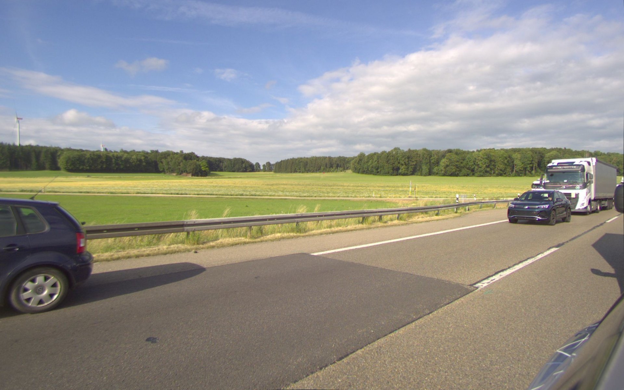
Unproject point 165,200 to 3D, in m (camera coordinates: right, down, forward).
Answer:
(-27.48, 1.62, 62.32)

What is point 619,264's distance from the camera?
21.8ft

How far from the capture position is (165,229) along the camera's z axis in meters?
8.45

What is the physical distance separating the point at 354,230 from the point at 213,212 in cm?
2854

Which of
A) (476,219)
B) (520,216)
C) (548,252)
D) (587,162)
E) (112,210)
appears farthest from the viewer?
(112,210)

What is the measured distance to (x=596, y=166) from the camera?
22810mm

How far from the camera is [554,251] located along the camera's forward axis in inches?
321

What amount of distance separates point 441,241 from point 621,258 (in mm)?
3965

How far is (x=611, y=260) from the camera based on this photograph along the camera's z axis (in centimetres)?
718

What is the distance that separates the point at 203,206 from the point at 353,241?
3930 cm

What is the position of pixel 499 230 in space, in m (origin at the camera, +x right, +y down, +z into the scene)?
(7.55, 1.49, 12.71)

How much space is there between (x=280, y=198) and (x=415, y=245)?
2191 inches

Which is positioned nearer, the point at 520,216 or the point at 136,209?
the point at 520,216

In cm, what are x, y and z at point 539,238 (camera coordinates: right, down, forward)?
(763, 148, 1065)

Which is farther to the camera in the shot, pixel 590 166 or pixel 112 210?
pixel 112 210

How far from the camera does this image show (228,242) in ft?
30.5

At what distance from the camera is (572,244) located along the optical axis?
365 inches

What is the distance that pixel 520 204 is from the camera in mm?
15706

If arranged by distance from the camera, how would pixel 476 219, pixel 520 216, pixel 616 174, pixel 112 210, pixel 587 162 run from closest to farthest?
1. pixel 520 216
2. pixel 476 219
3. pixel 587 162
4. pixel 616 174
5. pixel 112 210

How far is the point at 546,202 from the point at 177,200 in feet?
195

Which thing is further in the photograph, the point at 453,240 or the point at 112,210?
the point at 112,210

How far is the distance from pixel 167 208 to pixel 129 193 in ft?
144

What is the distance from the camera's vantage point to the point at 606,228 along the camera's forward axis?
43.7ft
